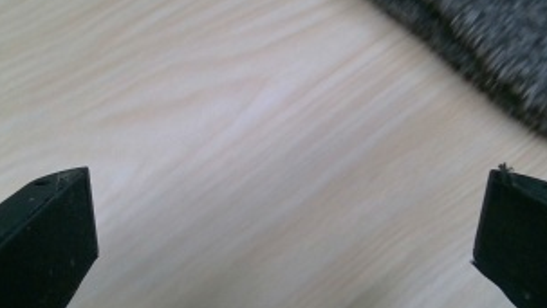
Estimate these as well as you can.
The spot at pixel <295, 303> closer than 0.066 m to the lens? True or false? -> false
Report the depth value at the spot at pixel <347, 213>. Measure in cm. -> 14.1 cm
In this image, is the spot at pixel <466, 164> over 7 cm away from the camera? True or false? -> true
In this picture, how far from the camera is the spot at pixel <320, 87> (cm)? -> 16.5 cm
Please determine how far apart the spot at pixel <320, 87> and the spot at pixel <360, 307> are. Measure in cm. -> 8.6 cm
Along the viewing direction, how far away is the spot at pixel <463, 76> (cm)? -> 17.0 cm
